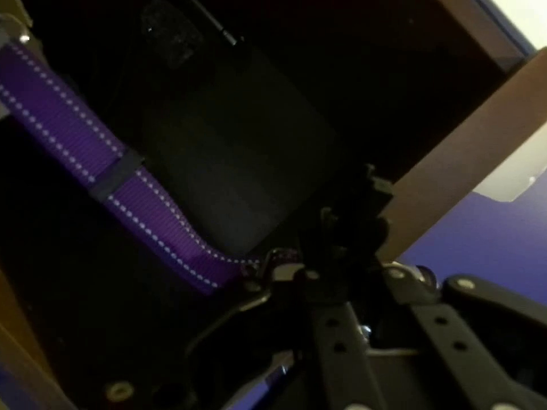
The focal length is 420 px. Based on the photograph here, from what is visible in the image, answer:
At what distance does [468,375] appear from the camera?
78 mm

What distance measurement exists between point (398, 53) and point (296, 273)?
0.275 m

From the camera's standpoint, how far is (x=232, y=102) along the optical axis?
23.17 inches

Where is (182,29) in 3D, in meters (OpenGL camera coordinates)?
(-0.127, 0.244, -0.576)

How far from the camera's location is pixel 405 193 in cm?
25.0

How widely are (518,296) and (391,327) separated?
0.116ft

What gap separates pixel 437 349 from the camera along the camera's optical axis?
88mm

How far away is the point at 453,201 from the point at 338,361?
0.198 metres

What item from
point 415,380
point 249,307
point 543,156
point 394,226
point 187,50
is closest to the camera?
point 415,380

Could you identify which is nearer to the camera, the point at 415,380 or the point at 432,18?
the point at 415,380

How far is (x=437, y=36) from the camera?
0.951ft

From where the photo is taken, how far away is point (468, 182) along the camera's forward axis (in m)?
0.254

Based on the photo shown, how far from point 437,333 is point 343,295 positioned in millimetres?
26

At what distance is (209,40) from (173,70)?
65 millimetres

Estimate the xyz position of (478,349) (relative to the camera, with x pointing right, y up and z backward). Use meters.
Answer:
(0.042, -0.030, -0.088)

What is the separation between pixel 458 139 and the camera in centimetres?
25.1

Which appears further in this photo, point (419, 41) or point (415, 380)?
point (419, 41)

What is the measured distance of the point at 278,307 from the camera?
0.120 meters

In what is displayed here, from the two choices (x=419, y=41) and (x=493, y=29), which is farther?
(x=419, y=41)

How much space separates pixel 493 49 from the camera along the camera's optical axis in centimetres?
26.3

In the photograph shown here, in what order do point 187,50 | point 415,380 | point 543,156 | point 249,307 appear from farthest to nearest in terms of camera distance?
point 187,50 > point 543,156 > point 249,307 > point 415,380

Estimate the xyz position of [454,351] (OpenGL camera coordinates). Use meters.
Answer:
(0.037, -0.030, -0.087)

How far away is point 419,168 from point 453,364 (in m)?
0.183
